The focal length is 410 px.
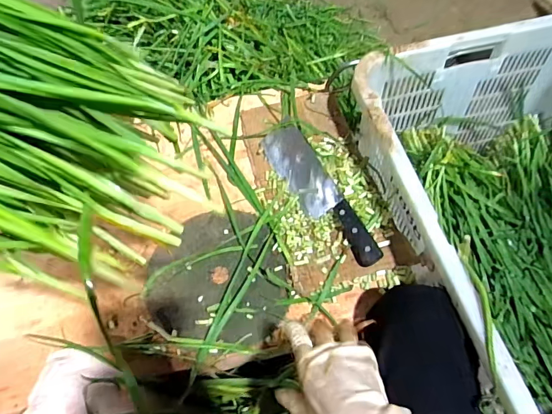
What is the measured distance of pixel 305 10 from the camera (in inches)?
45.09

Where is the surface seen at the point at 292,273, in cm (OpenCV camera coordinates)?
(2.3, 9.2, 56.8)

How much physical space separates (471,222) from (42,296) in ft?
2.180

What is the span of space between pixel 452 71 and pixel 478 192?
0.216 metres

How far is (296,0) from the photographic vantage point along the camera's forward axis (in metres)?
1.170

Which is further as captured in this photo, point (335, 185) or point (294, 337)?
point (335, 185)

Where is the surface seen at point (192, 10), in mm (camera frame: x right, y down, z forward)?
(-162, -385, 803)

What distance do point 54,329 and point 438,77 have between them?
715 millimetres

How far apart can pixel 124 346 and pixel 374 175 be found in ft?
1.482

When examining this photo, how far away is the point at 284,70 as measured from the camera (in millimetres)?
855

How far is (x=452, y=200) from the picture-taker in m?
0.693

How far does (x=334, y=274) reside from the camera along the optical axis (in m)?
0.561

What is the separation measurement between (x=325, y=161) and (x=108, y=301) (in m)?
0.375

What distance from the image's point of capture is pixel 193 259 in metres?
0.587

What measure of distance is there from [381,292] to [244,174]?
0.916ft

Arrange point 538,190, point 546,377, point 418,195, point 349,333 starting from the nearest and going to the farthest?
1. point 349,333
2. point 418,195
3. point 546,377
4. point 538,190

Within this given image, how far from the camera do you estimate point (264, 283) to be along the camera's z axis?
1.853 ft

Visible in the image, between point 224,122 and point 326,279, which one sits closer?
point 326,279

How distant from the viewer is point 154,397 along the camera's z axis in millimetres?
503

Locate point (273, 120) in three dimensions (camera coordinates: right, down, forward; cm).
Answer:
(-0.4, -14.7, 69.8)

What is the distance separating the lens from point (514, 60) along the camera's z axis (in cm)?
72.2

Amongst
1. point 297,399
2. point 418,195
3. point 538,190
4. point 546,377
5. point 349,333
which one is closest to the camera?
point 297,399

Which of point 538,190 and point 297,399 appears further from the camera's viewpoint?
point 538,190
